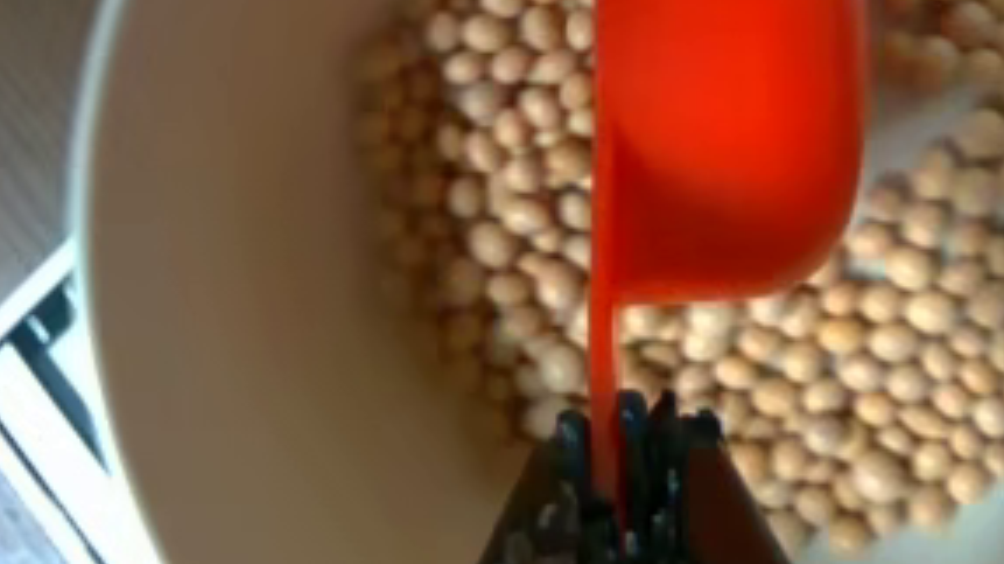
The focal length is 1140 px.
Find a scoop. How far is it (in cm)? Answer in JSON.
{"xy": [725, 159], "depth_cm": 11.2}
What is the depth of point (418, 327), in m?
0.183
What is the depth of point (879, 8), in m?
0.181
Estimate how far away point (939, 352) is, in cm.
17.7
